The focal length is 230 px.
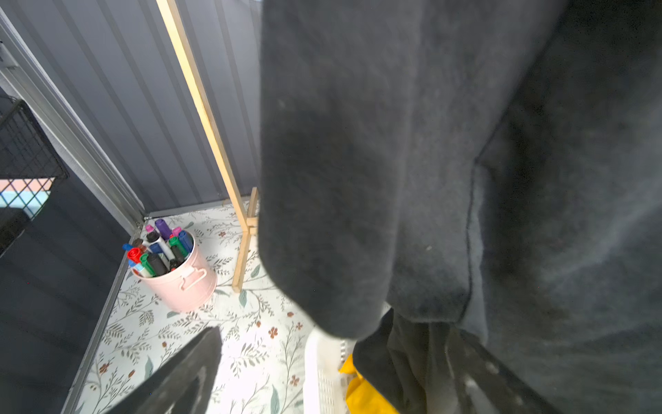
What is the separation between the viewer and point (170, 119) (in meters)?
0.477

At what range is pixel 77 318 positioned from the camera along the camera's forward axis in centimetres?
40.6

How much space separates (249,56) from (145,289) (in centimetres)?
46.6

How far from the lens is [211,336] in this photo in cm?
8.8

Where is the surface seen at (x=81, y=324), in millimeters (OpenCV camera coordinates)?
(-442, 196, 410)

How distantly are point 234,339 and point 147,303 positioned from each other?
18.7cm

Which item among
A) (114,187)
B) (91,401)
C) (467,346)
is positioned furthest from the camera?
(114,187)

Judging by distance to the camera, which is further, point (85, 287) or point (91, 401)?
point (85, 287)

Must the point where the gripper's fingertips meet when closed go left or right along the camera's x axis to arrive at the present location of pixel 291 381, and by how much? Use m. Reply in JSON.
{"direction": "left", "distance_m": 0.061}

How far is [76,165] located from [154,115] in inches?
6.72

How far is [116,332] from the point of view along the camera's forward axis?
398 millimetres

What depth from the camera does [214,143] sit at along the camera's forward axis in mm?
368

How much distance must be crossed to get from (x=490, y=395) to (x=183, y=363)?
0.095m

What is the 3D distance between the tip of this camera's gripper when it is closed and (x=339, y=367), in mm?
315

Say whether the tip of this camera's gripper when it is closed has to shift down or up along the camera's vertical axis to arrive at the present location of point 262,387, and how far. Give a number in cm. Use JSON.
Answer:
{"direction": "down", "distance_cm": 20.6}

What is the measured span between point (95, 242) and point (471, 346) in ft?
2.152

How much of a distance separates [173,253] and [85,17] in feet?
1.201

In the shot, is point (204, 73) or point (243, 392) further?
point (204, 73)

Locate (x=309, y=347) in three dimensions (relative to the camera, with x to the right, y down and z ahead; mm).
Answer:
(-28, 168, 295)

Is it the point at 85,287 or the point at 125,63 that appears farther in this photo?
the point at 85,287

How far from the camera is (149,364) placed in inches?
14.49

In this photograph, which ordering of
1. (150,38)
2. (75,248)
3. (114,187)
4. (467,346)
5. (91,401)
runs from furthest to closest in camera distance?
(114,187) → (75,248) → (150,38) → (91,401) → (467,346)

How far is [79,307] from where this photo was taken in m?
0.413

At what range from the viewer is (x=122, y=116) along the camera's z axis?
1.484ft

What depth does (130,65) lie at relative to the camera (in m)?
0.405

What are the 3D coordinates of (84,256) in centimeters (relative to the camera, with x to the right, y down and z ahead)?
(-47.1, 8.8, 44.3)

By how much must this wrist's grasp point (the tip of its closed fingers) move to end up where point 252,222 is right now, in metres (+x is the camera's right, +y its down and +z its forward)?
(-0.174, -0.018, 0.420)
